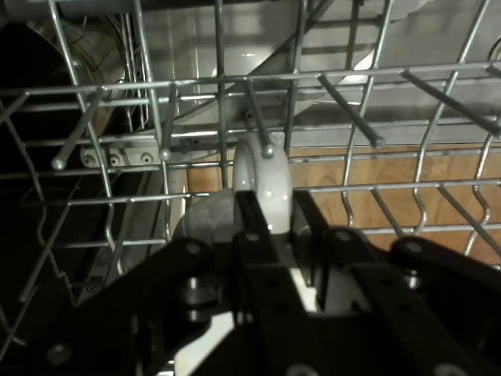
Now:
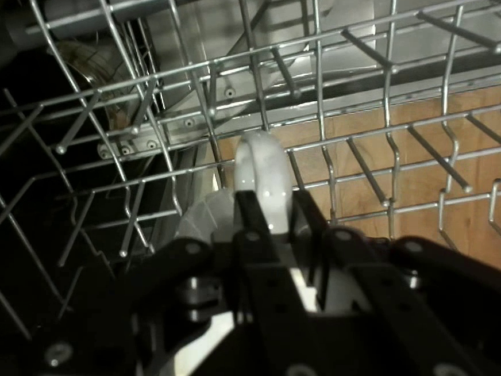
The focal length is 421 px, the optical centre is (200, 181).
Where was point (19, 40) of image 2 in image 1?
[15, 8]
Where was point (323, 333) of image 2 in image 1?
on the gripper
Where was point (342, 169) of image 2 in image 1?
hidden
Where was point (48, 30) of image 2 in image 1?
[55, 3]
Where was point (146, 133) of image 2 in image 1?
[142, 144]
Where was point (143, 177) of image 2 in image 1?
[133, 195]
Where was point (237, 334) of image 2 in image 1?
on the gripper
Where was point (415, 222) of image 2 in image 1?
hidden
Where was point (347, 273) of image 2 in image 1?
on the gripper
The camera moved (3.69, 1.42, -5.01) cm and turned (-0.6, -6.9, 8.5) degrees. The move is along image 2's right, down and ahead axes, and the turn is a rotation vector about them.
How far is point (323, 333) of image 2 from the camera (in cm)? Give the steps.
In image 1: it moves with the camera, so can't triangulate
Depth: about 9.1 cm
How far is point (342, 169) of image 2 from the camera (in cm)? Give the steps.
In image 1: hidden, so can't triangulate
Depth: about 100.4 cm
